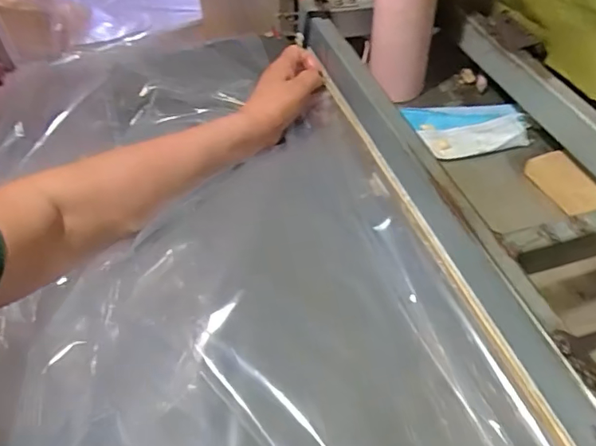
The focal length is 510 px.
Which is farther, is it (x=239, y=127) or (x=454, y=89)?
(x=454, y=89)

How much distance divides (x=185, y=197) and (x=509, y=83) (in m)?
0.38

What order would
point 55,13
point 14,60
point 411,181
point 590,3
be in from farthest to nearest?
point 55,13, point 14,60, point 590,3, point 411,181

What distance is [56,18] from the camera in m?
2.25

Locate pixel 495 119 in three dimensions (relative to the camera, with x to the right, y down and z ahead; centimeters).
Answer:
(22.7, -11.9, 58.9)

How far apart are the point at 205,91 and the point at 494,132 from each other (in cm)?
34.1

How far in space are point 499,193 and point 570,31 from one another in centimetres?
18.9

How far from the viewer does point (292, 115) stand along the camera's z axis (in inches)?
21.33

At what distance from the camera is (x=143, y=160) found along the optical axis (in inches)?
18.54

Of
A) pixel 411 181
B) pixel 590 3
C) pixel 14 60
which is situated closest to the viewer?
pixel 411 181

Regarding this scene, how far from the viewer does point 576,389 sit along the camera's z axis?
0.30 meters

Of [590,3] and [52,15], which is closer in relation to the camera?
[590,3]

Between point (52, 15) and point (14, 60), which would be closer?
point (14, 60)

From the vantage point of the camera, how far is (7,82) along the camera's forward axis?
2059 millimetres

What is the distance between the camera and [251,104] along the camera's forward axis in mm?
535

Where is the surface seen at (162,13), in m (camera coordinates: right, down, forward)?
(-0.626, -0.964, 2.357)

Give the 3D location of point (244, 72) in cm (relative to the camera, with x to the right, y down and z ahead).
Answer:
(-6.3, -17.5, 59.4)

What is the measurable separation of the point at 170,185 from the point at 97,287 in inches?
4.66

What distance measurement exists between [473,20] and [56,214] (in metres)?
0.50

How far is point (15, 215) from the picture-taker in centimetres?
37.6

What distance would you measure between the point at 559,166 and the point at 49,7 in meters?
2.36

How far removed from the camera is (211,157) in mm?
510

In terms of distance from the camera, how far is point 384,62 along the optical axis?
601 millimetres
